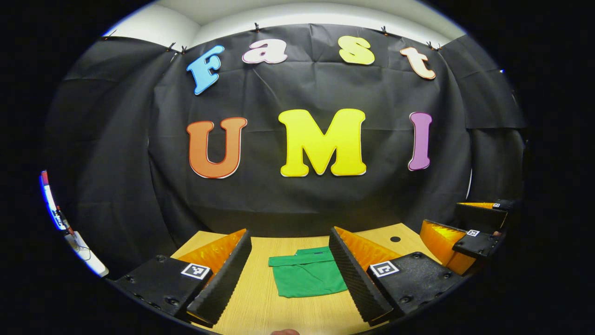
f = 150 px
> Of the two, the surface at 252,212 and the surface at 353,265, which one is farther back? Answer in a sentence.
That would be the surface at 252,212.
> What's the distance to the surface at 272,220 from the camera position? Answer in a sentence.
Its depth is about 583 millimeters.
> how far is it the surface at 272,220 to the surface at 270,218
Tell me briefly.
~12 millimeters
> Could you tell me how far apart the surface at 226,206 and the surface at 351,267 really are? Answer in a sentence.
I'd say 614 millimeters.
> Find the depth of the surface at 226,206. Tell me briefly.
About 578 millimeters.
